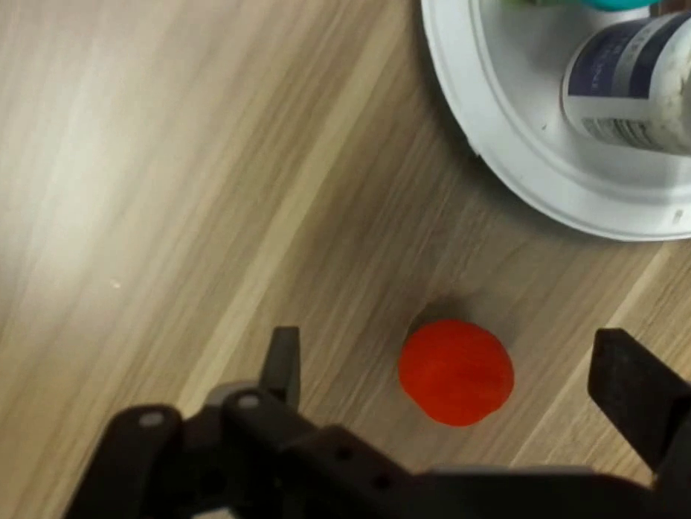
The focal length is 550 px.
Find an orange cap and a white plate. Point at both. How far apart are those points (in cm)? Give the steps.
Orange cap: at (456, 369), depth ≈ 20.8 cm
White plate: at (628, 194), depth ≈ 22.5 cm
Difference in the image plane ≈ 10.1 cm
Depth difference = 22.5 − 20.8 = 1.7 cm
Distance = √(difference in the image plane² + depth difference²) = √(10.1² + 1.7²) = 10.2 cm
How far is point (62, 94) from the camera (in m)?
0.197
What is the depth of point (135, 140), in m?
0.206
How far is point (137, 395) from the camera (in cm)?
23.8
